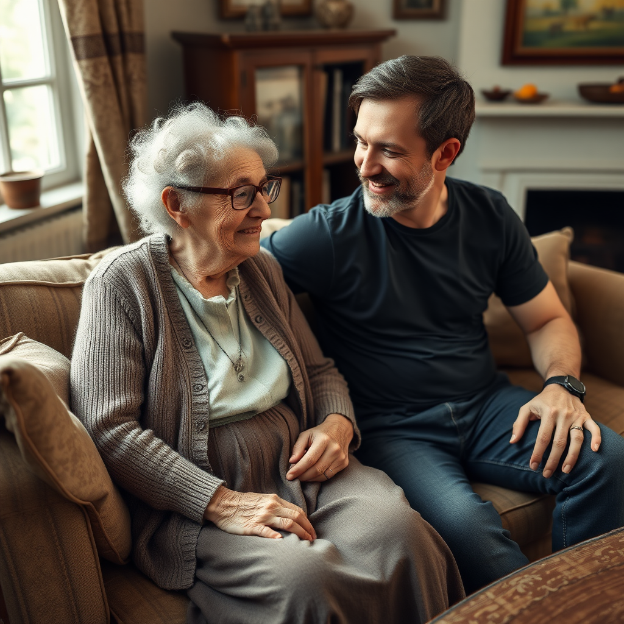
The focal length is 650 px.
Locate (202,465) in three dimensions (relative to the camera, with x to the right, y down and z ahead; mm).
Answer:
(-212, 297, 1260)

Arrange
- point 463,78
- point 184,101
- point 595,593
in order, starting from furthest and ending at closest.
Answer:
1. point 184,101
2. point 463,78
3. point 595,593

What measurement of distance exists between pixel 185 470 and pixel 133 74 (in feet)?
5.57

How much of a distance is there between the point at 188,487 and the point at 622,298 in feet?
4.61

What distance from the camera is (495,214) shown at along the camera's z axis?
65.9 inches

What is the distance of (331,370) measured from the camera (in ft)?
5.17

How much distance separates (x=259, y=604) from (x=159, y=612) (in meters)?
0.19

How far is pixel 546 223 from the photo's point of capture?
3.73 metres

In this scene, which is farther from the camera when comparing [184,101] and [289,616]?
[184,101]

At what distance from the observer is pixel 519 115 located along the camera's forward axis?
3.29 meters

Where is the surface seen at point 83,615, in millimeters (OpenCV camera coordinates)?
(-390, 516, 1105)

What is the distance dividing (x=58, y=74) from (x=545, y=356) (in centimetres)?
210

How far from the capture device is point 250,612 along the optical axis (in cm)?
110

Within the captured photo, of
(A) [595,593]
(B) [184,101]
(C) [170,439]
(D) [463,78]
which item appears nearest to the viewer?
(A) [595,593]

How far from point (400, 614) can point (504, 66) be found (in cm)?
291

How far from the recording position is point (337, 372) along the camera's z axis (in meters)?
1.58

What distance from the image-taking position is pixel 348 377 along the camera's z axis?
1666 mm

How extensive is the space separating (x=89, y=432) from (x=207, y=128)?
67 centimetres

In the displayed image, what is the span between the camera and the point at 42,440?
101cm

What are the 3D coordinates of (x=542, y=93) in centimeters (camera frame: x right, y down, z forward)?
(117, -111, 331)

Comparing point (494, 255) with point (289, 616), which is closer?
point (289, 616)

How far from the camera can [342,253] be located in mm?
1593

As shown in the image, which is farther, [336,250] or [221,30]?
[221,30]
